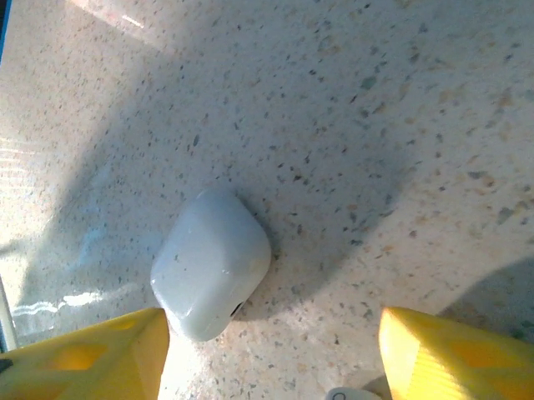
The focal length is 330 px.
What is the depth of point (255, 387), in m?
0.130
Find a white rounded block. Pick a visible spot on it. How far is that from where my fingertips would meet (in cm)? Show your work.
Where the fingertips would meet: at (273, 324), depth ≈ 9.3 cm
White rounded block: at (212, 262), depth ≈ 11.6 cm
Ahead = object depth − fingertip depth = 11.6 − 9.3 = 2.3 cm
Right of the fingertips ≈ -2.1 cm
Down from the fingertips ≈ -1.3 cm
Distance = √(ahead² + right² + down²) = √(2.3² + (-2.1)² + (-1.3)²) = 3.4 cm
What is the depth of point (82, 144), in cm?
24.1
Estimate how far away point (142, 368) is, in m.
0.076
